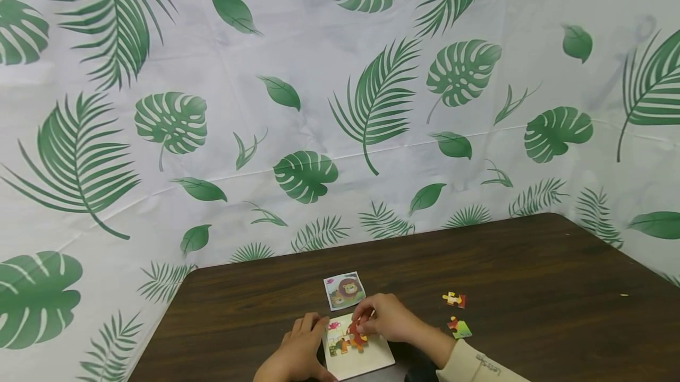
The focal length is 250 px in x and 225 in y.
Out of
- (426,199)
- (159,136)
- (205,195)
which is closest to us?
(159,136)

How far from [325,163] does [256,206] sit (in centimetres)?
20.6

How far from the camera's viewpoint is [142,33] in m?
0.44

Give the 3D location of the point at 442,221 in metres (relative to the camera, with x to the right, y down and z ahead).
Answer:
(0.288, 0.090, 0.690)

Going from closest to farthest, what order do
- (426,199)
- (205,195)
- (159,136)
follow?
(159,136)
(205,195)
(426,199)

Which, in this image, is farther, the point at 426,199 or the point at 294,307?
the point at 426,199

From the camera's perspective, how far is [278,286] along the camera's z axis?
1.948ft

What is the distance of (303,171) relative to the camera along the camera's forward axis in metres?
0.59

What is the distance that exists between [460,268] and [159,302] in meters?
0.68

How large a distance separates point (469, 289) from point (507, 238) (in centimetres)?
21.9

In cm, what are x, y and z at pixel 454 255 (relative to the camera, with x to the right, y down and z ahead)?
(28.2, 17.1, 61.0)

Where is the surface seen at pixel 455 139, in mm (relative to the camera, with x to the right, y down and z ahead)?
(275, -134, 590)

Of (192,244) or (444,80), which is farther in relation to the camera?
(192,244)

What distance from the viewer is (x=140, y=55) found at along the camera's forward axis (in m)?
0.45

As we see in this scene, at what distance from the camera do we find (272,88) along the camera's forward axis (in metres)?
0.50

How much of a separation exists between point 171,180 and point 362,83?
47.5cm

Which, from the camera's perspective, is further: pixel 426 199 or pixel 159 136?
pixel 426 199

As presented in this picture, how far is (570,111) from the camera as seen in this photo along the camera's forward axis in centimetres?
58.6

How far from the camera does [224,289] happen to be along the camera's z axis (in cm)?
60.4

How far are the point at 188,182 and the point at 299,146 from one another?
0.877 ft

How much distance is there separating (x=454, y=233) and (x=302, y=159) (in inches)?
18.14

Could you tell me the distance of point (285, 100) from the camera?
51.3cm

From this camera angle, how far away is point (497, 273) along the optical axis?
54.3 cm
